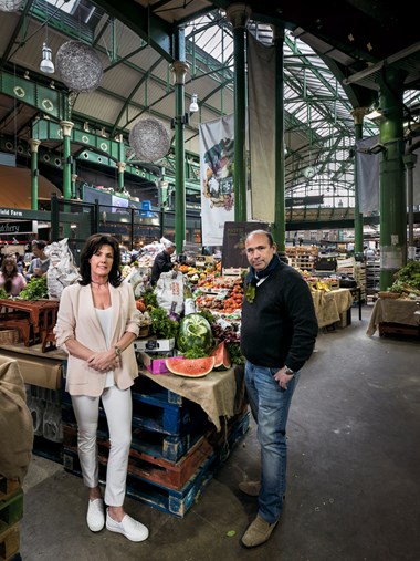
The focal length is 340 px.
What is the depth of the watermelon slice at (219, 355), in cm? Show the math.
Edges: (220, 342), (227, 369)
True size ≈ 20.1 cm
Size in the image = √((227 − 220)² + (369 − 342)²) = 28 px
Distance = focal length × true size / size in the image = 340 × 20.1 / 28 = 244.1 cm
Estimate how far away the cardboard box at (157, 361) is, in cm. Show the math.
Edges: (137, 353), (173, 356)
True size ≈ 25.0 cm
Size in the image = √((173 − 137)² + (356 − 353)²) = 36 px
Distance = focal length × true size / size in the image = 340 × 25.0 / 36 = 236.1 cm
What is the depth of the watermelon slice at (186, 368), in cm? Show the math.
Edges: (166, 367), (214, 366)
True size ≈ 32.6 cm
Size in the image = √((214 − 166)² + (367 − 366)²) = 48 px
Distance = focal length × true size / size in the image = 340 × 32.6 / 48 = 230.9 cm
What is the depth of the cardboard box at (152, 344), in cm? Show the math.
Edges: (134, 345), (174, 345)
True size ≈ 29.1 cm
Size in the image = 174 − 134 = 40 px
Distance = focal length × true size / size in the image = 340 × 29.1 / 40 = 247.3 cm
